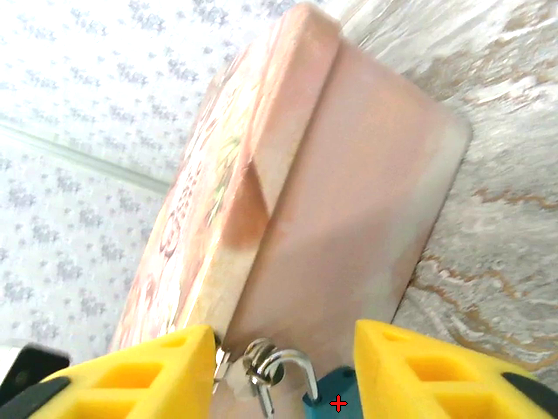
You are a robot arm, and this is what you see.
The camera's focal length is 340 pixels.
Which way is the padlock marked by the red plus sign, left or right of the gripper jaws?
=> right
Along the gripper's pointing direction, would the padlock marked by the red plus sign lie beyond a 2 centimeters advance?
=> no
